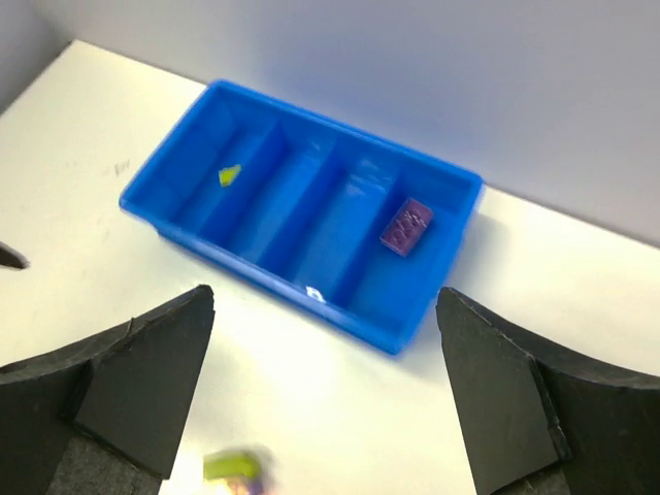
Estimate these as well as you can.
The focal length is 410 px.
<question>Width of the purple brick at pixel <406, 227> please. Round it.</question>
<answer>About 4 cm</answer>
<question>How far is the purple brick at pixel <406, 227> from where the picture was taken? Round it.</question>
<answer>About 46 cm</answer>
